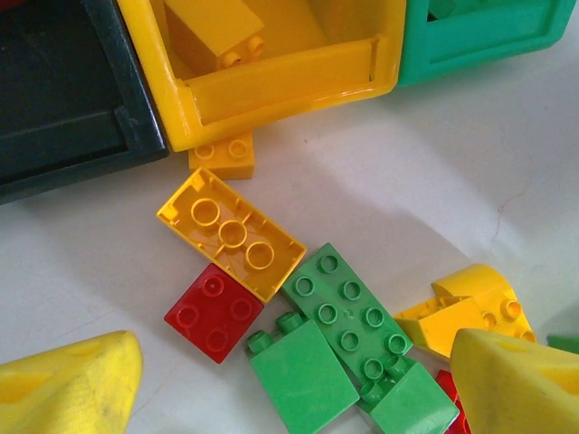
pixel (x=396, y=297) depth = 19.2 cm
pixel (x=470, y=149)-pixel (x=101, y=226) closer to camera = pixel (x=101, y=226)
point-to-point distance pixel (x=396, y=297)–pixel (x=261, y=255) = 8.0 cm
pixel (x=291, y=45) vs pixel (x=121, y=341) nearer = pixel (x=121, y=341)
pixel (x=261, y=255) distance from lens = 16.5 cm
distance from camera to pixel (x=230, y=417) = 16.5 cm
